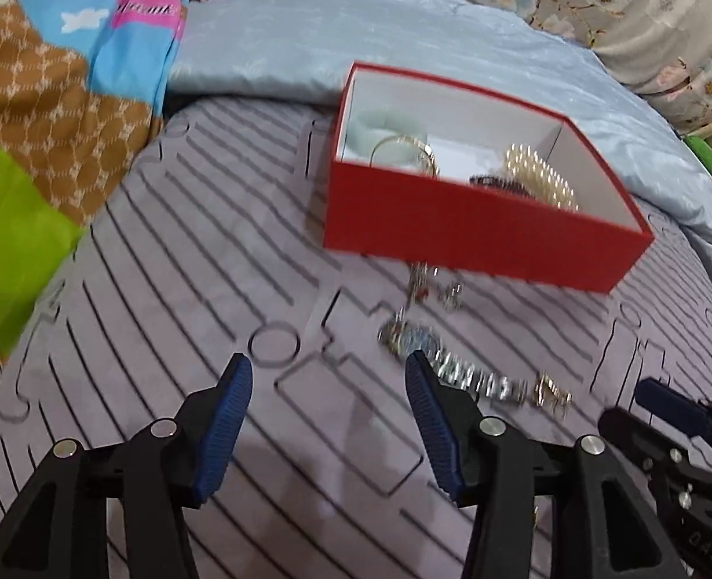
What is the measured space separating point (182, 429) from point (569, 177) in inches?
14.40

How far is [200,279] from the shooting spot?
187 millimetres

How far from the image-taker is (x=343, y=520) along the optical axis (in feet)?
0.43

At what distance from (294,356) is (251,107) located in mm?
264

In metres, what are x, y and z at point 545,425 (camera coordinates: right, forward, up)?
(0.107, 0.169, -0.077)

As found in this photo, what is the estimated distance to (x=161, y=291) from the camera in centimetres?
17.7

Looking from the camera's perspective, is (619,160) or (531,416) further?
(619,160)

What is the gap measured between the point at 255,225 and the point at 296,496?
0.16 m

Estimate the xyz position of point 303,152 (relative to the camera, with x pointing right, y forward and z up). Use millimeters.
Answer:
(-41, 272, 111)

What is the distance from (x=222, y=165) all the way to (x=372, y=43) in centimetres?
30.4

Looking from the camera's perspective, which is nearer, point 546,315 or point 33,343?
point 33,343

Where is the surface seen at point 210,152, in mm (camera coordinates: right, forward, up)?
(-119, 260, 112)

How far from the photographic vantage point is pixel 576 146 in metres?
0.28

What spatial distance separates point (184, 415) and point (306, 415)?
83mm

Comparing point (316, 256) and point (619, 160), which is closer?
point (316, 256)

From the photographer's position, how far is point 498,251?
8.14 inches

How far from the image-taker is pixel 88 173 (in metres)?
0.26

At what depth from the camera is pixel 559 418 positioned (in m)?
0.17

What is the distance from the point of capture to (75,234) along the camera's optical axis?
236mm

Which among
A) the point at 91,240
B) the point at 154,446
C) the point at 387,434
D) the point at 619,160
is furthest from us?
the point at 619,160

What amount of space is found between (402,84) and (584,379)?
0.936 feet

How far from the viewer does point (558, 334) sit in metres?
0.20

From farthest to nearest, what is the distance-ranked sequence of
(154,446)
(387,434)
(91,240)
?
(91,240) > (387,434) > (154,446)
